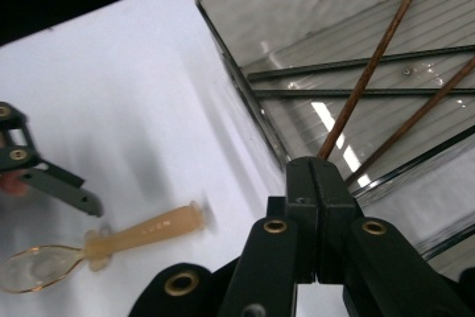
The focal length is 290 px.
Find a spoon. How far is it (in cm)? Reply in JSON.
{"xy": [40, 266], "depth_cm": 19.9}
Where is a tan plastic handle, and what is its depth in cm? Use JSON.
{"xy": [181, 221], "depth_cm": 18.6}
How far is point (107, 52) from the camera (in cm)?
27.0
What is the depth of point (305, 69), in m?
0.233
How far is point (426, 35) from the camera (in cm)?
24.2
